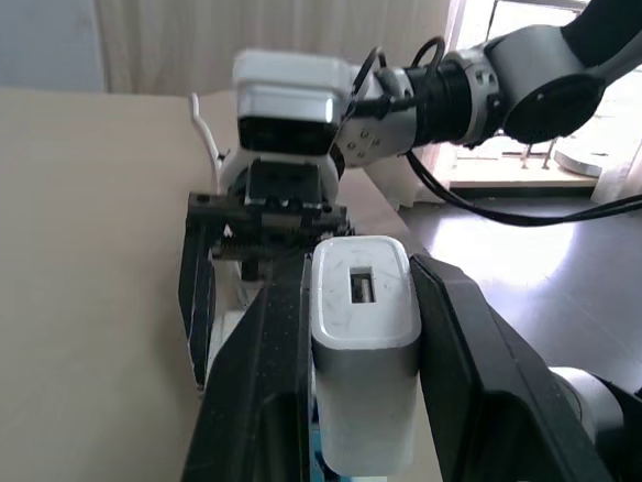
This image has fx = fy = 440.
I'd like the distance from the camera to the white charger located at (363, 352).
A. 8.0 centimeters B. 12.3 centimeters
A. 8.0 centimeters
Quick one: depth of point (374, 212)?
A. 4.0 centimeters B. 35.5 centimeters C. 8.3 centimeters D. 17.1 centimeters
B. 35.5 centimeters
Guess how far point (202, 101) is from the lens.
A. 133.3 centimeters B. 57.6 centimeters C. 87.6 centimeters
B. 57.6 centimeters
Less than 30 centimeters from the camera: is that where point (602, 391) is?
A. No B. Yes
A. No
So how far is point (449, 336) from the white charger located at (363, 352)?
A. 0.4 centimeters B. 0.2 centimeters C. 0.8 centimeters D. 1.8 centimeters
D. 1.8 centimeters
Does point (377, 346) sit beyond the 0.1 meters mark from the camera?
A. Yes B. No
B. No
